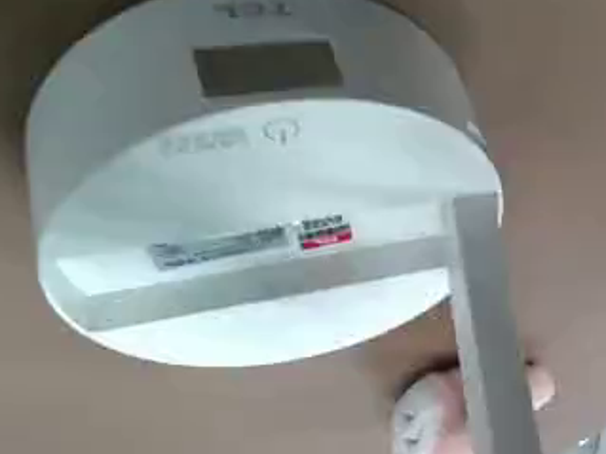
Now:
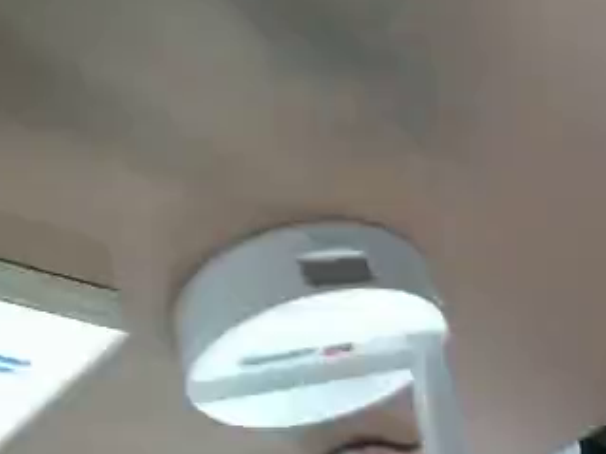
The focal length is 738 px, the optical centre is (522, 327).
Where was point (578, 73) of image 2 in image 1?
out of view
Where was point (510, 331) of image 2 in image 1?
out of view
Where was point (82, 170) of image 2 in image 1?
out of view
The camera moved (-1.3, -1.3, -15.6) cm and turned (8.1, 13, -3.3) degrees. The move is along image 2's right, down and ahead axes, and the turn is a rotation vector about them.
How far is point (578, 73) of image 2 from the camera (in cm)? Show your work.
In image 1: out of view, so can't triangulate
Estimated depth: about 28.9 cm
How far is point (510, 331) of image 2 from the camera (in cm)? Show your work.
In image 1: out of view, so can't triangulate
Estimated depth: about 46.0 cm
